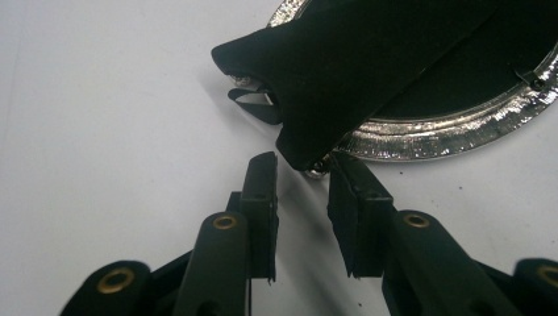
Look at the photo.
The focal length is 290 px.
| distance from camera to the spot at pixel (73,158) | 12.3 cm |
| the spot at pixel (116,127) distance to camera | 12.9 cm |
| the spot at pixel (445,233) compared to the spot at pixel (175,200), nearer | the spot at pixel (445,233) |
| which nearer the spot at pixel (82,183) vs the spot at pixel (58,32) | the spot at pixel (82,183) |
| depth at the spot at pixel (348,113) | 11.2 cm |
